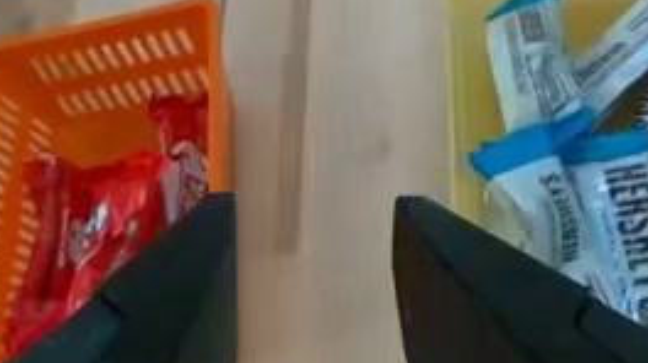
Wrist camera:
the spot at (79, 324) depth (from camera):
69 millimeters
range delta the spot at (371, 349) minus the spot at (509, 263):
219 millimeters
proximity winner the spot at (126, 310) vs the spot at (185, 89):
The spot at (126, 310)
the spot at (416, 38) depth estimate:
358 millimeters
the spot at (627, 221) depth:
287 millimeters
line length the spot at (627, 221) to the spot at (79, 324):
251 millimeters
